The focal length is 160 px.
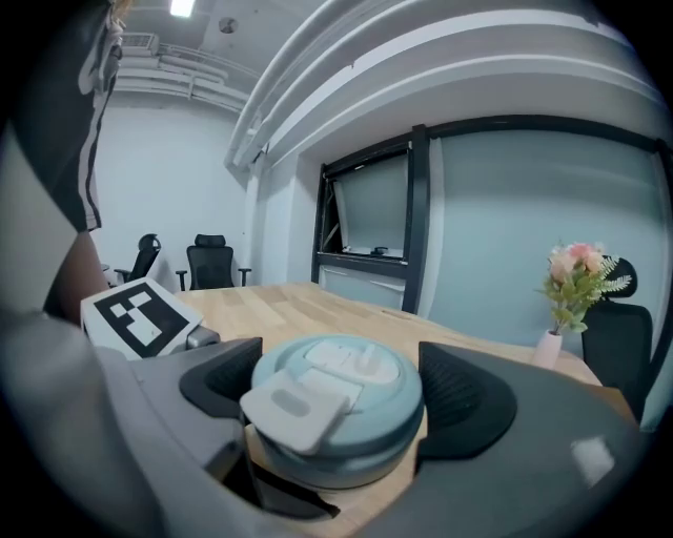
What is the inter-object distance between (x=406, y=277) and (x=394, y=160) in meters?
0.84

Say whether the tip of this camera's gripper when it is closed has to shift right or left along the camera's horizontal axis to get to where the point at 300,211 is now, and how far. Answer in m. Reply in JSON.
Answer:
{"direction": "left", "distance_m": 0.330}

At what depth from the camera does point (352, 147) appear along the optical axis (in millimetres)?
1065

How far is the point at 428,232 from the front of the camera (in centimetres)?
81.4

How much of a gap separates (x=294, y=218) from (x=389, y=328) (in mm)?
1137

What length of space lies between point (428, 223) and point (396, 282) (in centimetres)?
39.9

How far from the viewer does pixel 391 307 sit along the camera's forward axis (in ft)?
3.32

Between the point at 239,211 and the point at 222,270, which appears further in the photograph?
the point at 239,211

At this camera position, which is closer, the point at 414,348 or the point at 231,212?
the point at 414,348

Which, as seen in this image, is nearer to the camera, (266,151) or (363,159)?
(363,159)

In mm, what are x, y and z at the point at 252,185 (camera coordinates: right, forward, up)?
(-957, 1516, 893)

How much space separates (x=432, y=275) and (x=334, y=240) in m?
0.98

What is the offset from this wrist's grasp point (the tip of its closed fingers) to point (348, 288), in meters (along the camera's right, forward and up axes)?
(0.083, 1.181, -0.132)

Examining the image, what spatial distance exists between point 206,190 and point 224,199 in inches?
9.89

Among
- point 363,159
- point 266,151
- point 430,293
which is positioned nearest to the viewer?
point 430,293

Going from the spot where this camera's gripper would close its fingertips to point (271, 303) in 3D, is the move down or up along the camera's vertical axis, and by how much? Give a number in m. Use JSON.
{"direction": "down", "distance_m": 0.103}

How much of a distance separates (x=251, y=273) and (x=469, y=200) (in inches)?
81.76

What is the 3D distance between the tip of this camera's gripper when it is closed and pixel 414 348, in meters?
0.37

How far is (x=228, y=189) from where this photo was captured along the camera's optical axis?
1693mm

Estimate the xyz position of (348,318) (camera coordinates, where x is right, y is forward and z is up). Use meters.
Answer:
(0.033, 0.539, -0.187)

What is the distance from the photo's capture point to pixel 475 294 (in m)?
0.67

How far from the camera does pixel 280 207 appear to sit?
1415 millimetres

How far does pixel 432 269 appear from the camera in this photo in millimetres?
822

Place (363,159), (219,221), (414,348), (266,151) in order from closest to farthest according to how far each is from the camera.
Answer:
(414,348) < (363,159) < (266,151) < (219,221)

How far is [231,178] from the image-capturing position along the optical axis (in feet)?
5.56

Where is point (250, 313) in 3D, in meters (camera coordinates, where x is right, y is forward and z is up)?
(-0.309, 0.498, -0.167)

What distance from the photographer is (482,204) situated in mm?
625
